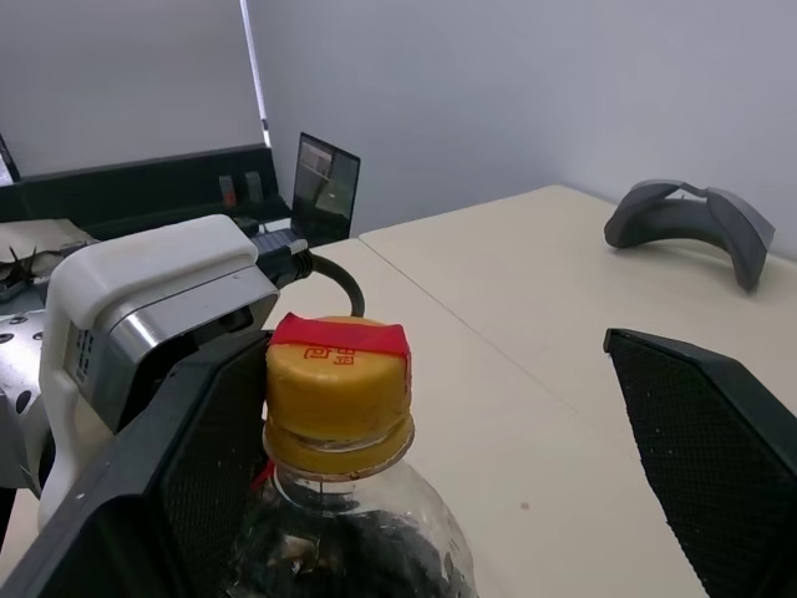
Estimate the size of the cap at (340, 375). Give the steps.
Actual size ≈ 3.1 cm
Edges: (337, 474), (342, 318)
Size in the image = √((342 − 337)² + (474 − 318)²) = 156 px
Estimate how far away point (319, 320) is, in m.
0.101
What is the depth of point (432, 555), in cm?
10.3
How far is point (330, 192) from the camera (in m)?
0.916
